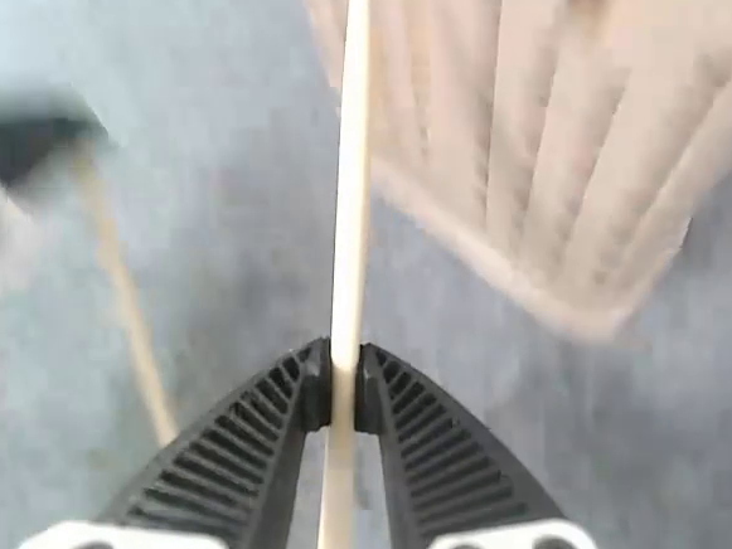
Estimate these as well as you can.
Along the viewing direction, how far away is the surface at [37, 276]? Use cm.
Somewhere near 26.7 cm.

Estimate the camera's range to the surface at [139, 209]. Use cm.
27.3 cm from the camera.

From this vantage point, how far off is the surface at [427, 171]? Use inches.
Its depth is about 8.0 in.

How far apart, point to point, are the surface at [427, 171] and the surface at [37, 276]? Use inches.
~7.4 in

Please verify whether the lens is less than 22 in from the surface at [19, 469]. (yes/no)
Yes

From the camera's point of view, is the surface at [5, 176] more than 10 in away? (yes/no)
No

